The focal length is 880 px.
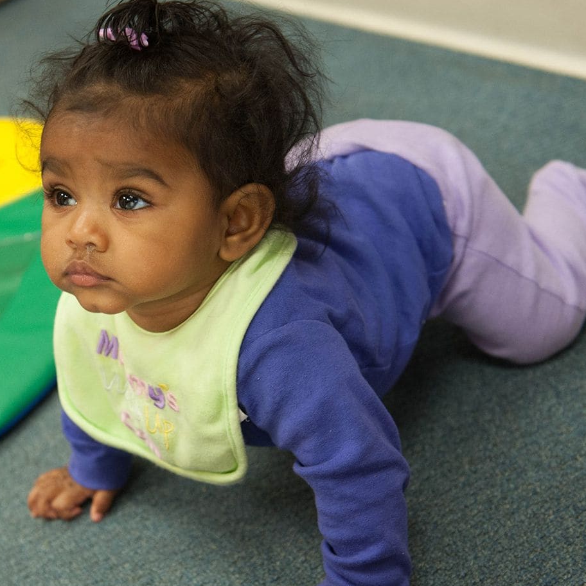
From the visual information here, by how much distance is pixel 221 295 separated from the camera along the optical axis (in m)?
0.77

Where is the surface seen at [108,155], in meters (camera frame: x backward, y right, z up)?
(-0.67, -0.14, 0.11)

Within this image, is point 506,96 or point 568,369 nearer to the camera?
point 568,369

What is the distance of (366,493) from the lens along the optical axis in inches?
29.4

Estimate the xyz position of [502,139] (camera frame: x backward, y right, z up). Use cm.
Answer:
(-148, 35, 26)

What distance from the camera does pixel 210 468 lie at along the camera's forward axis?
85 centimetres

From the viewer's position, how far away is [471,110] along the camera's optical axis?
1570 millimetres

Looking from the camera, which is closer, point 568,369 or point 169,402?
point 169,402

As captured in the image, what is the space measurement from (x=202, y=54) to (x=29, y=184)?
0.88 m

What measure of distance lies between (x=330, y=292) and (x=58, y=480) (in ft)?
1.48

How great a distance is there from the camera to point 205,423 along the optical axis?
2.62ft

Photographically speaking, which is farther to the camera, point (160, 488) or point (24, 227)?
point (24, 227)

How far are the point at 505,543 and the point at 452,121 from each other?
2.86 ft

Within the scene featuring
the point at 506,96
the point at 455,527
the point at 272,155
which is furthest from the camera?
the point at 506,96

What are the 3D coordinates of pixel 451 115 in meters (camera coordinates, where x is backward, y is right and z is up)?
(-1.57, 0.28, 0.32)

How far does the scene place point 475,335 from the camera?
3.43 feet

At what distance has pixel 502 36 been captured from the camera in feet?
5.52

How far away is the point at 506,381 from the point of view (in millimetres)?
1065

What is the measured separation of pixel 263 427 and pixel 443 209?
337mm

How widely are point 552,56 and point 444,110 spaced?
23 centimetres

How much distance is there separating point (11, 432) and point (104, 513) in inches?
8.4

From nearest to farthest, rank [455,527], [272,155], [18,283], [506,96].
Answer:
[272,155]
[455,527]
[18,283]
[506,96]

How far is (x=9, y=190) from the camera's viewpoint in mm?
1495
